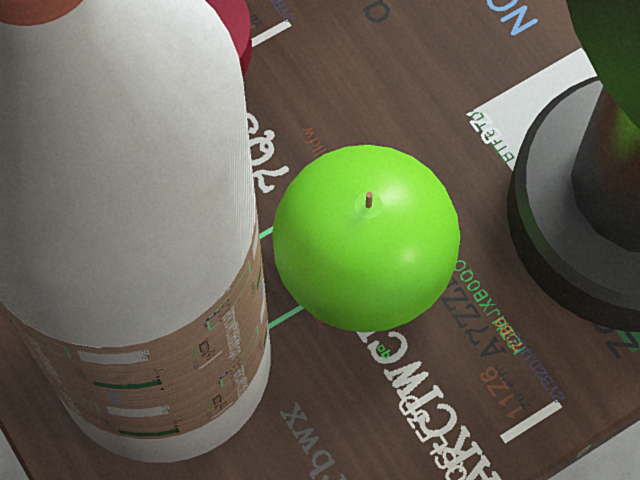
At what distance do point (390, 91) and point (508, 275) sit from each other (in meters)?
0.099

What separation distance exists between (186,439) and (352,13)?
215 mm

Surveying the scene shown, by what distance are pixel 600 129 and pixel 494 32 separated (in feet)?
0.441

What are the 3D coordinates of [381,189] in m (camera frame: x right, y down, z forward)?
(0.023, -0.019, 0.547)

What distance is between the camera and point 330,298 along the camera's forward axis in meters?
0.550

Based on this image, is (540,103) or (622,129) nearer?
(622,129)

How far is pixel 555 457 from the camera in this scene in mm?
578

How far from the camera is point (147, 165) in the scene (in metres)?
0.351

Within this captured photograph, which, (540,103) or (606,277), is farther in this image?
(540,103)

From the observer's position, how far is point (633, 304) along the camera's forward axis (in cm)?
56.8

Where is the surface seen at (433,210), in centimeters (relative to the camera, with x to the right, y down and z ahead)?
(4.3, -1.1, 55.1)

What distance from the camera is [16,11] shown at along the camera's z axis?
0.308 meters

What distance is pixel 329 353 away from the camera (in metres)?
0.594

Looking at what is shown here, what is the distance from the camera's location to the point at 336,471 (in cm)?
57.6

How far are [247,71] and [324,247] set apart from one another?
0.129m

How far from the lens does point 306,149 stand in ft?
2.059

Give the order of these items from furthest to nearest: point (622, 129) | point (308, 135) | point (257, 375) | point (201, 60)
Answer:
point (308, 135) > point (257, 375) > point (622, 129) > point (201, 60)

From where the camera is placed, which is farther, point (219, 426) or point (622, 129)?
point (219, 426)

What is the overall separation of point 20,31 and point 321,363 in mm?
301

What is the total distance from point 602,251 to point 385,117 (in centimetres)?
11.8

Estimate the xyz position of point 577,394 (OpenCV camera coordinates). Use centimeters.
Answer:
(10.4, 6.3, 58.8)

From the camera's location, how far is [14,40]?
1.045 ft

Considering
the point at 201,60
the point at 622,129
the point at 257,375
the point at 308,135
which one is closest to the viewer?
the point at 201,60
